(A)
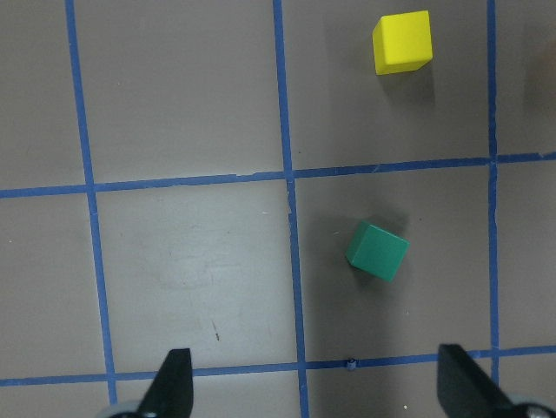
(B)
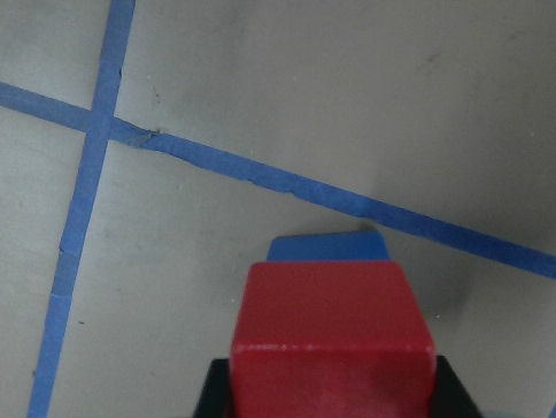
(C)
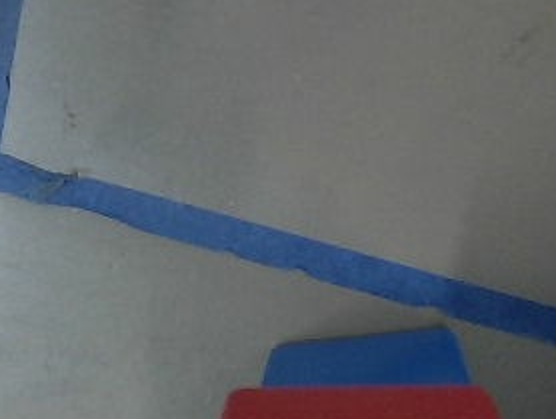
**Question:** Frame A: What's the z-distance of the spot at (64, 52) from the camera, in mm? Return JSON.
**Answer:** {"answer_mm": 452}

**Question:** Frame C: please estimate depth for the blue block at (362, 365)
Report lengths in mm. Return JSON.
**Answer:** {"answer_mm": 220}

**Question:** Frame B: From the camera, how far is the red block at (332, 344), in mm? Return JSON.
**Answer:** {"answer_mm": 131}

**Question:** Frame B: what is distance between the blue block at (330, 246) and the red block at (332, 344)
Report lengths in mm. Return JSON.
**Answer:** {"answer_mm": 89}

